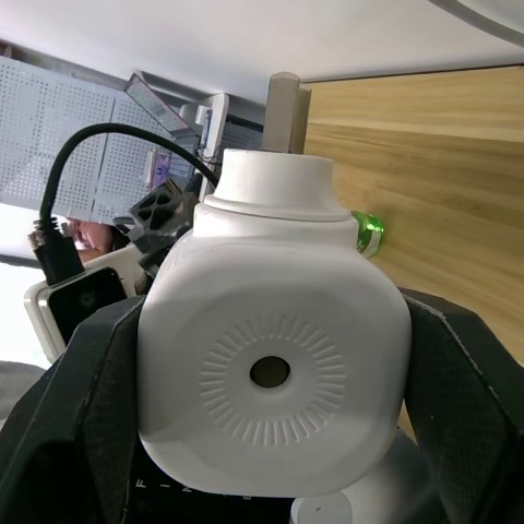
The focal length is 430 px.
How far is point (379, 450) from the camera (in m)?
0.09
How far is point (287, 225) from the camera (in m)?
0.09
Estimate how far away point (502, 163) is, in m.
0.34
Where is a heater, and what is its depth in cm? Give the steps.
Pixel: (273, 359)
Edges: (267, 496), (282, 153)
Span in the image = sqrt((282 - 267)^2 + (496 - 153)^2) = 343 px
Physical span ≈ 7.3 cm
Distance from the camera = focal length * physical span / span in the image = 430 * 7.3 / 343 = 9.2 cm
